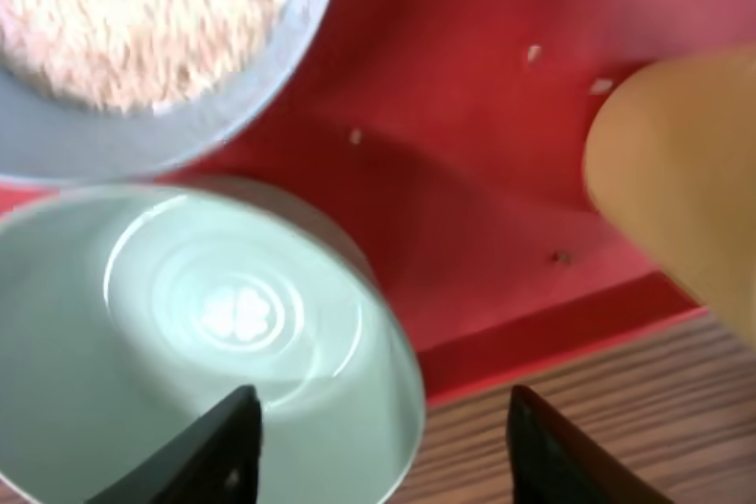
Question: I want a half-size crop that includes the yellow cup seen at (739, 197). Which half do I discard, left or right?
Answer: Left

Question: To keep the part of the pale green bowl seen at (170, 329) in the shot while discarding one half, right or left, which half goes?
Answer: Right

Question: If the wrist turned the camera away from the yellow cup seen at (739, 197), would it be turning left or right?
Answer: Left

